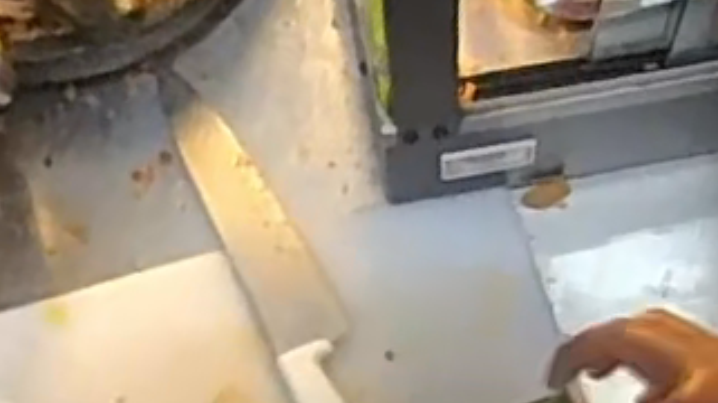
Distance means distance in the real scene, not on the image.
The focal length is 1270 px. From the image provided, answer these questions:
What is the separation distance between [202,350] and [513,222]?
22.1cm

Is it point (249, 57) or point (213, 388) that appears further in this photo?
point (249, 57)

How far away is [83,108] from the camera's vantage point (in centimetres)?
92.3

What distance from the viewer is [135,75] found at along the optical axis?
922mm

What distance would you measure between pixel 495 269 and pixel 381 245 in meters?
0.078

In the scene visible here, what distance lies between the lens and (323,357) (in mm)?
810

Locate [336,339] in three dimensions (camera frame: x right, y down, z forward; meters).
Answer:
(-0.014, 0.088, 0.821)

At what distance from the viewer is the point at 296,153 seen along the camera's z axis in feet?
2.908

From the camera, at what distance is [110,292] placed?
845 mm

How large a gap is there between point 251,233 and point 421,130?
6.14 inches

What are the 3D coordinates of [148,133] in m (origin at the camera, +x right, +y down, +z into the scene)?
(-0.143, -0.046, 0.902)

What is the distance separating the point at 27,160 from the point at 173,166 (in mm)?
105

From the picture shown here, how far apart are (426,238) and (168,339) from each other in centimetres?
17.9

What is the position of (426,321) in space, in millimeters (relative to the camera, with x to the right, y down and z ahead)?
(44, 78, 830)

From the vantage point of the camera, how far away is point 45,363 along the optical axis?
82.6 cm

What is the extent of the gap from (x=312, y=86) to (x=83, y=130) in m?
0.161

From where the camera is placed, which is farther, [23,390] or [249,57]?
[249,57]

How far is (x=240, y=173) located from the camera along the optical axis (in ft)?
2.883

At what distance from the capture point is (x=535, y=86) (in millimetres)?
745

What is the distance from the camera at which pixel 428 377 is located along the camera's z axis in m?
0.809
